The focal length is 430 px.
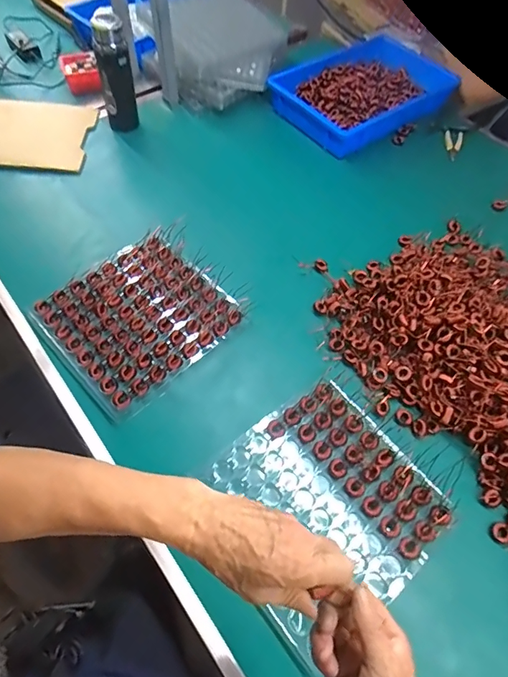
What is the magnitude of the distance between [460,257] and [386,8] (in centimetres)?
103.2

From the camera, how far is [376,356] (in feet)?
2.335

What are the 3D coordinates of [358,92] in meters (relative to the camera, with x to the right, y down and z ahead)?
(0.276, -0.649, 1.125)

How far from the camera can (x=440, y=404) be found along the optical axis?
66.3 centimetres

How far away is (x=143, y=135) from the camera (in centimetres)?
106.8

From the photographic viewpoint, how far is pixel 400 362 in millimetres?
716

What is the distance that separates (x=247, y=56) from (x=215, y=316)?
773mm

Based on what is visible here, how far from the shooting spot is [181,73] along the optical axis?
3.569 feet

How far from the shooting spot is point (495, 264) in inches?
33.47

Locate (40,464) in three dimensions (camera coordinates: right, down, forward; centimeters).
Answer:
(-16.2, 9.5, 32.3)

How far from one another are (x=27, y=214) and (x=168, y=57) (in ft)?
1.831

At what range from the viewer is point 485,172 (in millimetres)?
1026

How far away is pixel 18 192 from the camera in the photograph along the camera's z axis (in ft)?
2.908

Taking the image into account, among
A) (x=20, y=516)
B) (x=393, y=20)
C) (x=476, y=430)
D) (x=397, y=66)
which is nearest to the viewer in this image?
(x=20, y=516)

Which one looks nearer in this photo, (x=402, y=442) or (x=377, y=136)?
(x=402, y=442)

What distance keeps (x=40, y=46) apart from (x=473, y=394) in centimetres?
145.6

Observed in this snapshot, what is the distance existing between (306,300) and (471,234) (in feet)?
1.330

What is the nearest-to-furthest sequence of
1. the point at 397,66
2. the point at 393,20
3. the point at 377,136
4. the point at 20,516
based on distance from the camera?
1. the point at 20,516
2. the point at 377,136
3. the point at 397,66
4. the point at 393,20

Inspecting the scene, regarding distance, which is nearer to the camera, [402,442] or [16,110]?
[402,442]

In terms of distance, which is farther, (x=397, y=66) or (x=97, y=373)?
(x=397, y=66)

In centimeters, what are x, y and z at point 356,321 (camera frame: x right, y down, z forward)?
(18.1, -3.0, 75.5)

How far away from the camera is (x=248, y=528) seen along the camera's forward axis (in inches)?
13.10

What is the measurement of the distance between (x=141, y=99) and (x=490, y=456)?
3.849ft
